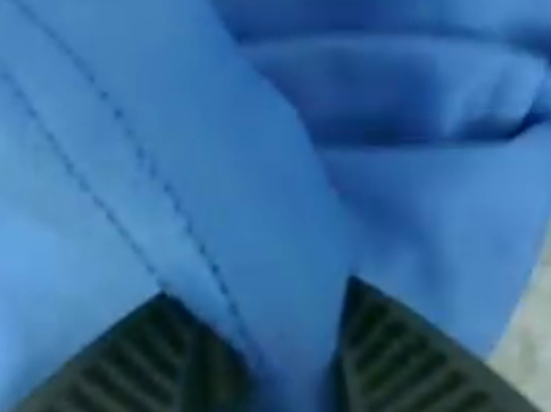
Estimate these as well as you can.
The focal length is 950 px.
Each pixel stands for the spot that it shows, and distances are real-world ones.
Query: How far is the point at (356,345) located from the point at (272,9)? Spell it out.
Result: Nine centimetres.
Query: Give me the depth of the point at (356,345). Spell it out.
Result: Twelve centimetres.
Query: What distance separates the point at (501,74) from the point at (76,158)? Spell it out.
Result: Nine centimetres.
